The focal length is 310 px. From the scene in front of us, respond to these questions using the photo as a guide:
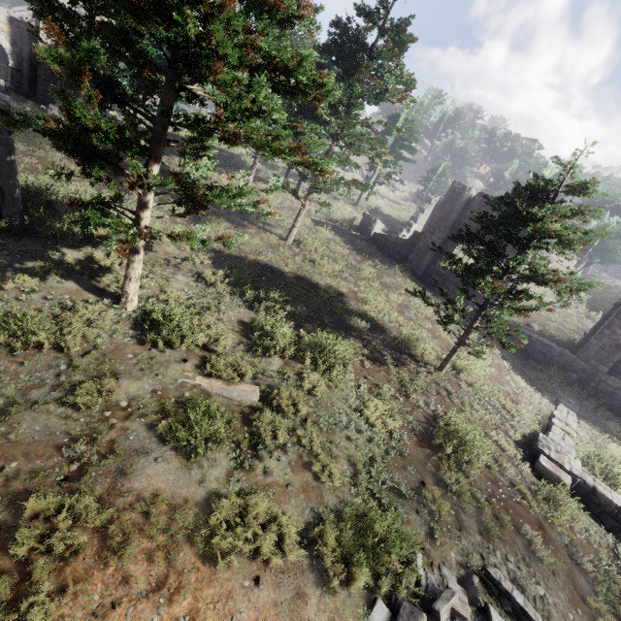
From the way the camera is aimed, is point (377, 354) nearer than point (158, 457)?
No

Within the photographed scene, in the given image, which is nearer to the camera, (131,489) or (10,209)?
(131,489)

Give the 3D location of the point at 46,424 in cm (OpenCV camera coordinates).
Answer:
(-441, 190, 518)

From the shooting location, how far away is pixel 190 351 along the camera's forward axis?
25.4 feet

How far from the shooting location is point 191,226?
46.5 ft

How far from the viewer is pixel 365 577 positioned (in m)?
5.21

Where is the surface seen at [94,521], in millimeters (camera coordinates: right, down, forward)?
(-2982, 2915, 4289)

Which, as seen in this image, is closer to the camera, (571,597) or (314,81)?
(314,81)

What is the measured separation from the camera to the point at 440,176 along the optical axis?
42781 mm

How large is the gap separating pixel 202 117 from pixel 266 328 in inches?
207

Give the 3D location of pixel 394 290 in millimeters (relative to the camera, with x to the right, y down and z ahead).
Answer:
(4418, -1047, 16344)

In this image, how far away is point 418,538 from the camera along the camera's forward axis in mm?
6371

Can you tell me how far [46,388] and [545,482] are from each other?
1302 cm

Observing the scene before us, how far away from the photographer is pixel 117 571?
3.96 m

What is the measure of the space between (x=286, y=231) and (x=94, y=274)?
1148cm

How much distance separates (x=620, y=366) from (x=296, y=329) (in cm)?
1733

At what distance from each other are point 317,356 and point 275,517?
172 inches

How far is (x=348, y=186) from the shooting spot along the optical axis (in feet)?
48.4

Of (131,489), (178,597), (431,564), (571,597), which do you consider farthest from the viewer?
(571,597)

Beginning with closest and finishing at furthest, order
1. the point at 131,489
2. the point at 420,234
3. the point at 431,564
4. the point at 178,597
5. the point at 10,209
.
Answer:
the point at 178,597 → the point at 131,489 → the point at 431,564 → the point at 10,209 → the point at 420,234

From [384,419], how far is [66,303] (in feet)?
28.5

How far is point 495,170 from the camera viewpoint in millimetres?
65875

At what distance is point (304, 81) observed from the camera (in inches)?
212
